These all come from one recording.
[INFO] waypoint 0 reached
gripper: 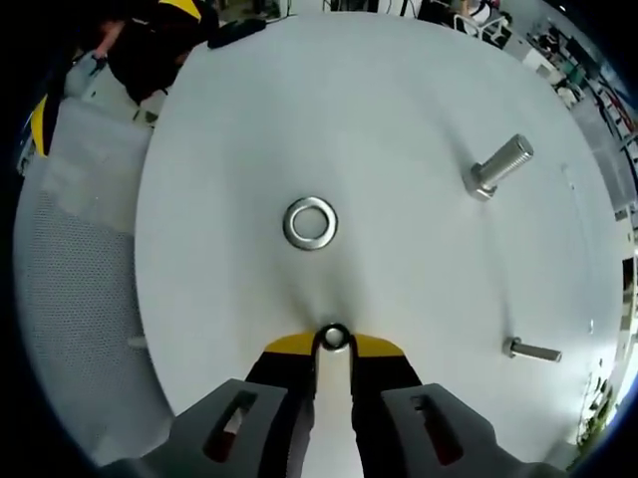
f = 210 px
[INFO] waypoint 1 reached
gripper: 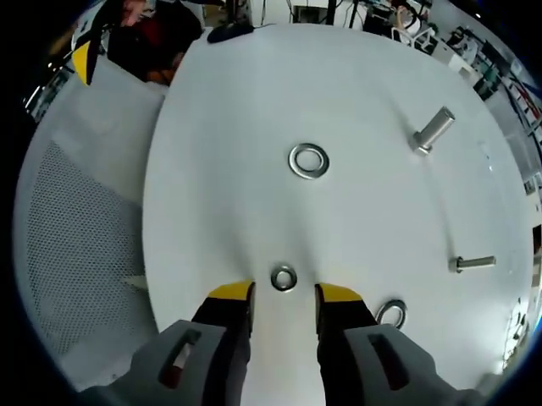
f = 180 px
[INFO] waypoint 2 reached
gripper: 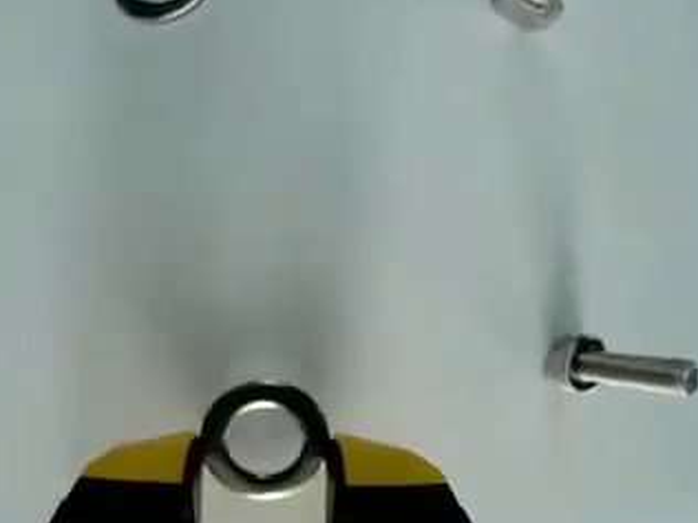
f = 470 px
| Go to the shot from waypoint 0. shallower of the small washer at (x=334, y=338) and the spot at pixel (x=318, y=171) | small washer at (x=334, y=338) |
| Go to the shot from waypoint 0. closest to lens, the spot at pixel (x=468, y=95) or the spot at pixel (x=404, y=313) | spot at pixel (x=404, y=313) |
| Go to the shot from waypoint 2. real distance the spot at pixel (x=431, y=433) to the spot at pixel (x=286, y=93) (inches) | 5 |
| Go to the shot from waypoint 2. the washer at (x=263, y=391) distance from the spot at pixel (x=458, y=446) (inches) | 3 |
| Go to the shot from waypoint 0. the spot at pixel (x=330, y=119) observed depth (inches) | 6 |
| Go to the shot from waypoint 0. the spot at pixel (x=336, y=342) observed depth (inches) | 5 |
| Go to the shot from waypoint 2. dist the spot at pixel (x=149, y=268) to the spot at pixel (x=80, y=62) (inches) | 3 |
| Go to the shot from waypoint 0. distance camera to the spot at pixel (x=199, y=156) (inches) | 6 |
